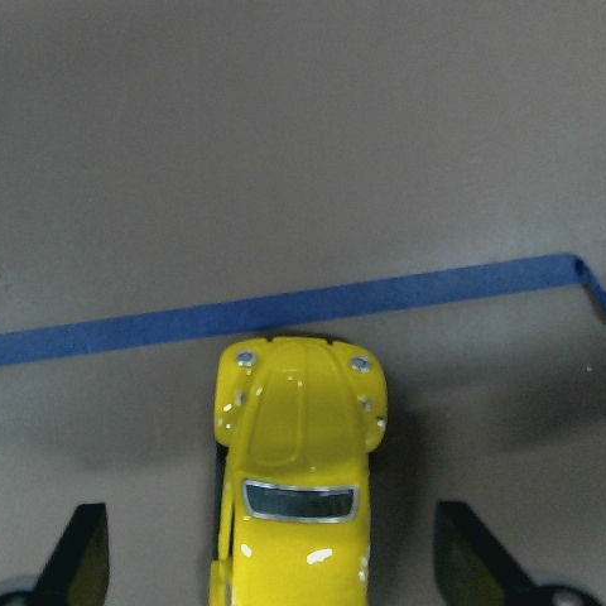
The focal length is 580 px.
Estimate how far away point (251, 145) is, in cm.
17.4
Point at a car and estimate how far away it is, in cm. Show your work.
Location: (299, 400)
Opposite edges: (221, 470), (368, 474)
Size in pixels = √((368 - 221)² + (474 - 470)²) = 147 px
Real size ≈ 4.1 cm
Depth = focal length · real size / size in pixels = 580 · 4.1 / 147 = 16.2 cm
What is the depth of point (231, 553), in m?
0.166
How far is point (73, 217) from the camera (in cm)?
17.9
